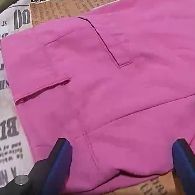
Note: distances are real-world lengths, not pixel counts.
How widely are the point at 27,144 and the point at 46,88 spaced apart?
0.148 feet

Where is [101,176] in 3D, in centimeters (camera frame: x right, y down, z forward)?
(0.1, 4.7, 10.7)

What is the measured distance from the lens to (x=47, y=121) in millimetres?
131

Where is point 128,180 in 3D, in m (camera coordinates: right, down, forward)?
(0.018, 0.050, 0.108)

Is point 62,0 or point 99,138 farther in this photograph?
point 62,0

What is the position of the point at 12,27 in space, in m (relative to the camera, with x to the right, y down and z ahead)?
(-0.140, -0.111, 0.275)

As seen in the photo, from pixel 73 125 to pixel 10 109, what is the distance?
0.066 m

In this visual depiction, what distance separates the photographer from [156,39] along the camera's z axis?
0.197 meters

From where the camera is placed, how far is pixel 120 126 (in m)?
0.127

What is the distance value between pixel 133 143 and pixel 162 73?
2.89 inches

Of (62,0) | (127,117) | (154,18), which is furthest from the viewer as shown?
(62,0)

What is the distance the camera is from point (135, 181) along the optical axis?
0.352ft

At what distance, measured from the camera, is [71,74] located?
0.155 m

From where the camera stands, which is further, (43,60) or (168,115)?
(43,60)

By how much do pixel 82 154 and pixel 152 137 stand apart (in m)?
0.047

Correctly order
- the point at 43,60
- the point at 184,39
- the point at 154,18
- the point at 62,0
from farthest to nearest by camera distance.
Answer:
the point at 62,0 → the point at 154,18 → the point at 184,39 → the point at 43,60

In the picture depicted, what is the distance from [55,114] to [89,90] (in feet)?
0.104

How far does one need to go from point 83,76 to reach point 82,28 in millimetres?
63

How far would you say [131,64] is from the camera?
0.167 metres

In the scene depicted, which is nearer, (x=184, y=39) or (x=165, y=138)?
(x=165, y=138)

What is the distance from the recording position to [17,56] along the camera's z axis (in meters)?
0.170

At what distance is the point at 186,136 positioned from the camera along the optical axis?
0.120m

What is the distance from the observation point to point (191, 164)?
0.084m
